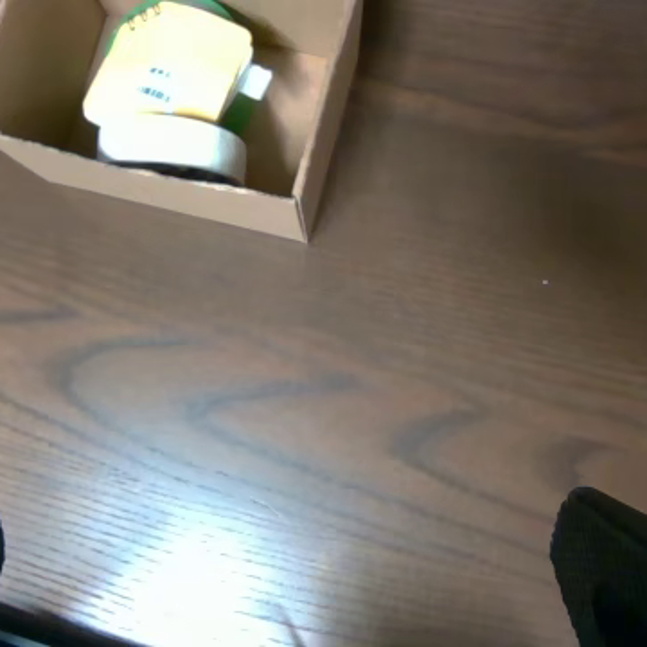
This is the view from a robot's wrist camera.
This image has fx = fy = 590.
<question>Which way, left or right, is the wrong direction to pan the camera to centre the yellow spiral notebook at x=177, y=62?</question>
<answer>Right</answer>
<question>To push the yellow spiral notebook at x=177, y=62 away from the gripper, which side of it should your hand go on, right or left, as seen from the camera?</question>
<answer>Right</answer>
